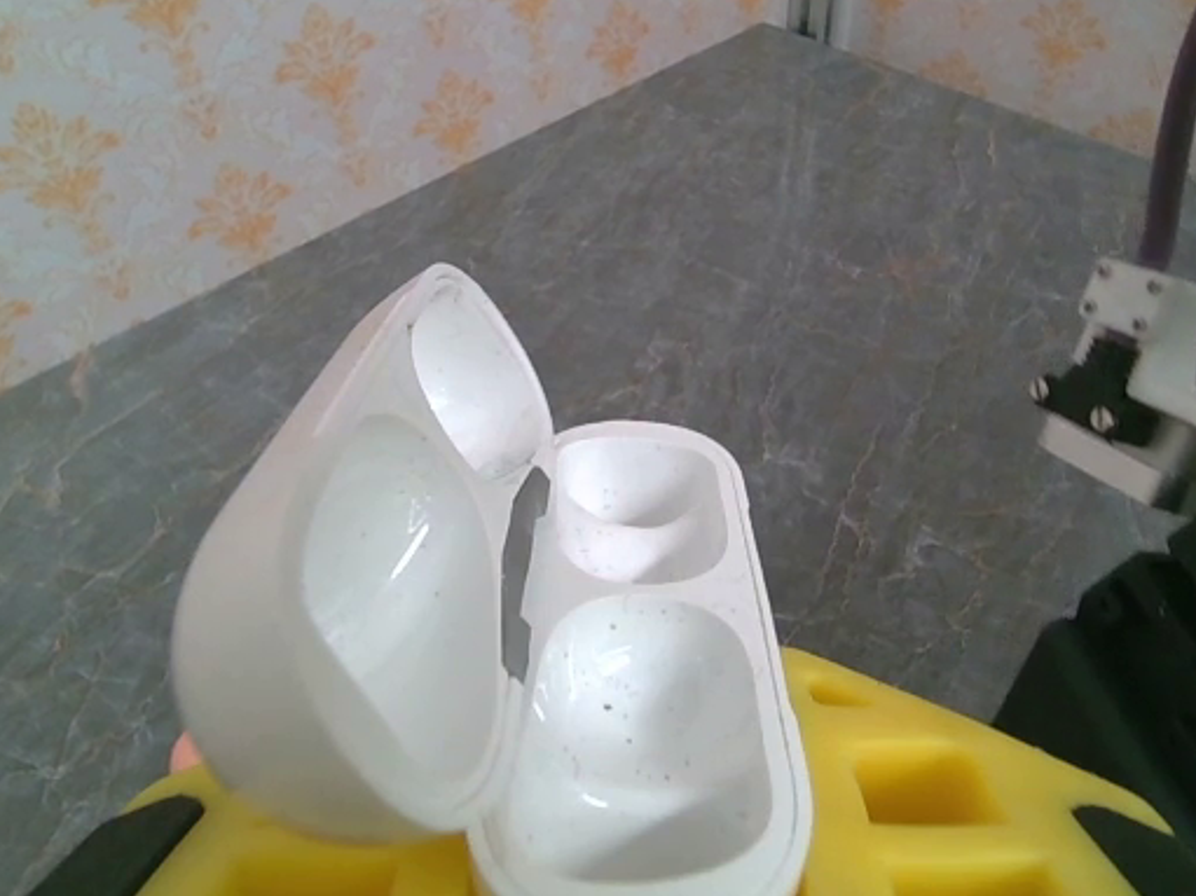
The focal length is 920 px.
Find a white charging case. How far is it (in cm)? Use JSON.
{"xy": [469, 621], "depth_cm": 6.8}
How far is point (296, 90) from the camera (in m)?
0.487
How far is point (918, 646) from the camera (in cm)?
33.5
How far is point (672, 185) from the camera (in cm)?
56.6
